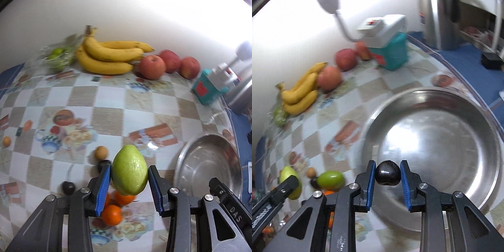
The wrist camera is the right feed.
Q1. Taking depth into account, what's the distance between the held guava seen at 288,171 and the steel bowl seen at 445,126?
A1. 270 mm

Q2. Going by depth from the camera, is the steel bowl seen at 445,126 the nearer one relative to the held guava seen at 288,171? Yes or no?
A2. no

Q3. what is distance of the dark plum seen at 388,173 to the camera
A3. 110 mm

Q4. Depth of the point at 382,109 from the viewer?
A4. 203 mm

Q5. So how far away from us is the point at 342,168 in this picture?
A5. 218 mm

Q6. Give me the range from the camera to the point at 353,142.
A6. 232 mm

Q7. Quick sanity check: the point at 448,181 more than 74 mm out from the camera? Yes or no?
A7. yes

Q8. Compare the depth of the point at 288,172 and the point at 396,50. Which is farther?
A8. the point at 396,50

